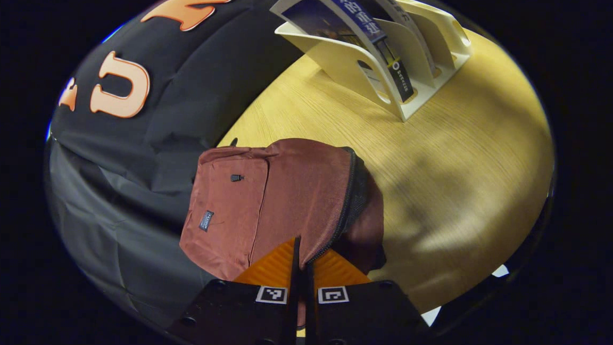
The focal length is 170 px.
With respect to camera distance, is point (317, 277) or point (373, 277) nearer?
point (317, 277)

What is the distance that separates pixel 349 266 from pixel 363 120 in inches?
9.79

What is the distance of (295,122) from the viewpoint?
0.371m

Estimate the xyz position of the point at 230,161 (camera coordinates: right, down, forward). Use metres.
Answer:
(-0.153, -0.026, 0.319)

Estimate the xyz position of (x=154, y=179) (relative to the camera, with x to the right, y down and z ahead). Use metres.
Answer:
(-0.637, 0.033, 0.500)

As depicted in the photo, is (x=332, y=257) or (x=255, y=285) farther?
(x=332, y=257)

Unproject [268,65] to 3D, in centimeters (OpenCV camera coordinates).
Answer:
(-12.6, -42.5, 47.7)

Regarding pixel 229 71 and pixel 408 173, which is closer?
pixel 408 173

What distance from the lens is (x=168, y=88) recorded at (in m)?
0.346

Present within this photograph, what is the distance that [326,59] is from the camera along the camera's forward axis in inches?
8.46

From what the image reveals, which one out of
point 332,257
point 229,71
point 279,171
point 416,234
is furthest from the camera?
point 229,71

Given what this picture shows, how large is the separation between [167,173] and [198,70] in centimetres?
48.0

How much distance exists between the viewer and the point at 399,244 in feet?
0.556

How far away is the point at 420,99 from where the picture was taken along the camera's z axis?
196mm

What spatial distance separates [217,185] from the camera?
0.321 m

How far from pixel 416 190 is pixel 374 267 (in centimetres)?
12.0

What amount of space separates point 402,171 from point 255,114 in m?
0.480

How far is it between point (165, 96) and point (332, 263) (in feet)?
2.147

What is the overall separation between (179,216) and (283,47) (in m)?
0.867

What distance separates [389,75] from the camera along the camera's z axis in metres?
0.165

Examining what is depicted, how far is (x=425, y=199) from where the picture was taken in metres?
0.169

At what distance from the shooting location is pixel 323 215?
0.453ft

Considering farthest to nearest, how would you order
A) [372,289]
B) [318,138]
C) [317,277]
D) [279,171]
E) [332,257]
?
[318,138] > [279,171] > [332,257] > [317,277] > [372,289]
